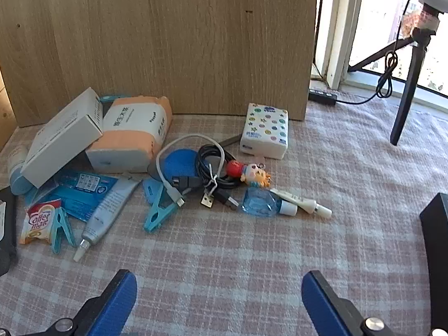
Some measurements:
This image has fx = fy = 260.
Do you think the dotted tissue pack is too wide for the gripper fingers if they open to 8.9 cm? No.
On the screen, to get to the dotted tissue pack, which vertical direction does the wooden board @ (202, 17) need to take? down
